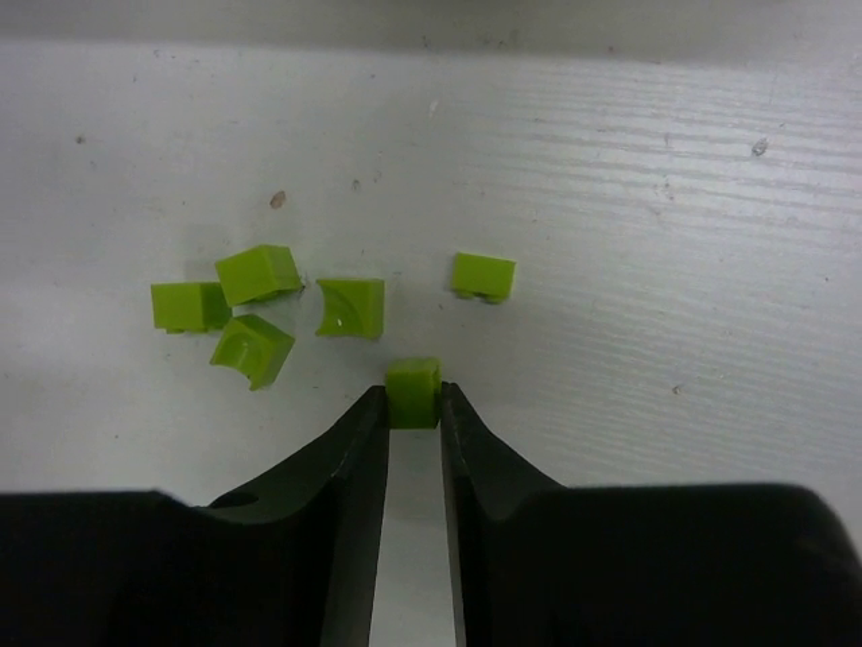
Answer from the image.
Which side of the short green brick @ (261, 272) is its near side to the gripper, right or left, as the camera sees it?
right
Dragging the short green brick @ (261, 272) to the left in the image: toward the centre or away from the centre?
away from the centre
